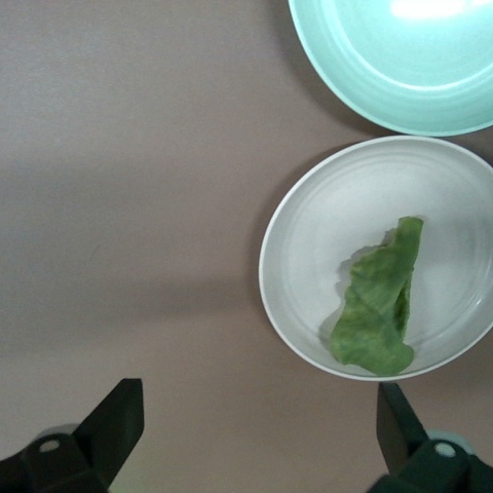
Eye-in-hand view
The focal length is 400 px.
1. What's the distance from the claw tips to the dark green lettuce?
approximately 15.2 centimeters
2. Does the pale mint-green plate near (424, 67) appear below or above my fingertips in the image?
above
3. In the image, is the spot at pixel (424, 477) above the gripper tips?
no
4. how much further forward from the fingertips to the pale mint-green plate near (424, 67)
approximately 11.3 centimeters
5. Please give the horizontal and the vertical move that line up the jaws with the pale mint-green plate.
10.2 centimeters right; 17.4 centimeters up
